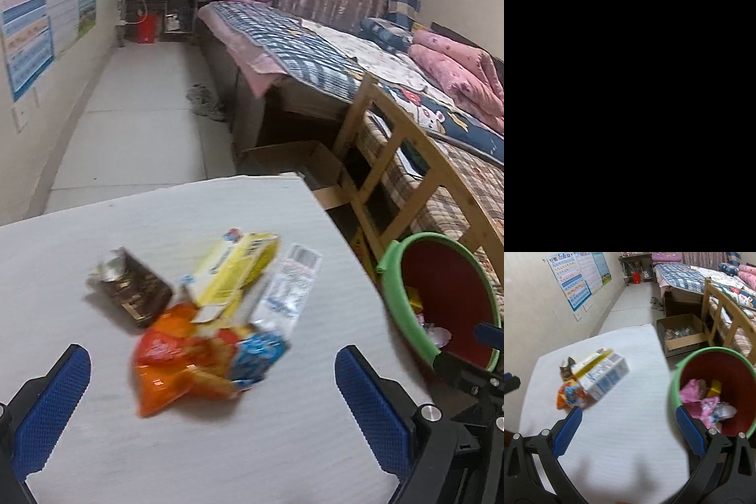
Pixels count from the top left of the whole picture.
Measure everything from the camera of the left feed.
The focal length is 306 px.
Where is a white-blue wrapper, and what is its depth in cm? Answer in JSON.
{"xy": [288, 293], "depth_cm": 27.4}
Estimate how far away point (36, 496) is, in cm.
18.0
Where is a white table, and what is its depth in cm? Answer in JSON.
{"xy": [15, 308], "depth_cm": 28.0}
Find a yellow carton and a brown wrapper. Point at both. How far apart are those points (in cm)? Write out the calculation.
Yellow carton: at (233, 273), depth: about 29.8 cm
Brown wrapper: at (129, 288), depth: about 29.7 cm
Difference across the image: about 10.5 cm
Depth difference = 29.8 - 29.7 = 0.1 cm
Straight-line distance = sqrt(difference across the image^2 + depth difference^2) = sqrt(10.5^2 + 0.1^2) = 10.5 cm
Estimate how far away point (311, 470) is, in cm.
22.9
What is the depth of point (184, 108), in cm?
140.6
